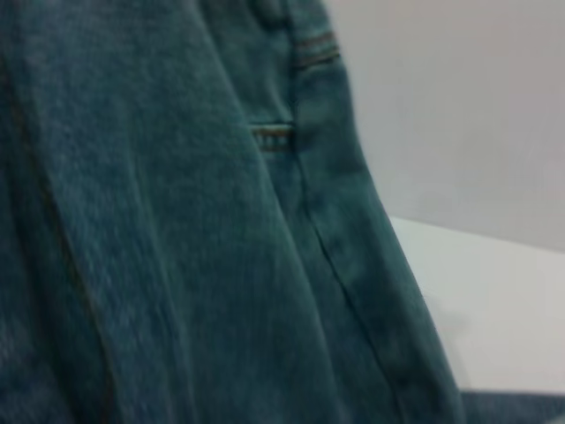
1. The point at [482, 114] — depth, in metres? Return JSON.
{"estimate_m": 0.371}
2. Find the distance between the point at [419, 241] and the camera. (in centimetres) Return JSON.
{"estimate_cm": 42.0}
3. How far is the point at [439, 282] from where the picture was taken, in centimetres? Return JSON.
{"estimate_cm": 36.9}
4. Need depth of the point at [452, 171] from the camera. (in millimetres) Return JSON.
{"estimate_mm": 406}
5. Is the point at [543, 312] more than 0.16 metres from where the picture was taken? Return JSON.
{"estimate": true}
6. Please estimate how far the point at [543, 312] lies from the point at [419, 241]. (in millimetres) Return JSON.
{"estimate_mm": 112}
